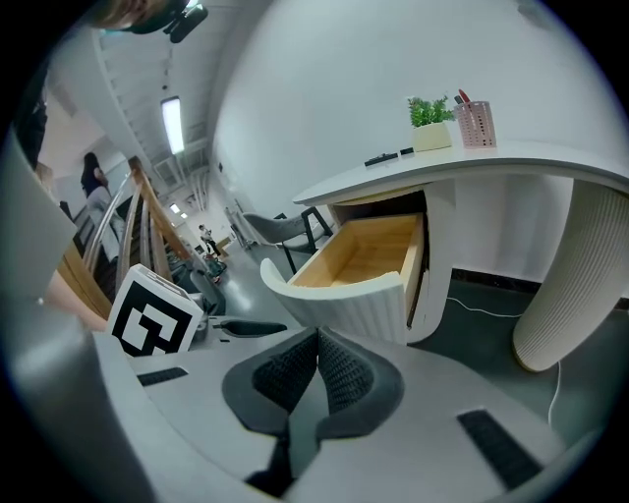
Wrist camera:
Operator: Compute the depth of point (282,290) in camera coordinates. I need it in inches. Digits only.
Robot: 7.1
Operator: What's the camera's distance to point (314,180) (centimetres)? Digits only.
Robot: 113.8
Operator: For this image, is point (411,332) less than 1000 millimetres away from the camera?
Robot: Yes
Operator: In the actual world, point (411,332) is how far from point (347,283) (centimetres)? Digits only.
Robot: 43.6
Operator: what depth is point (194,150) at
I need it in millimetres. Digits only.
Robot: 2165
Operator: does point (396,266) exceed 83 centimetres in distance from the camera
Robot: No
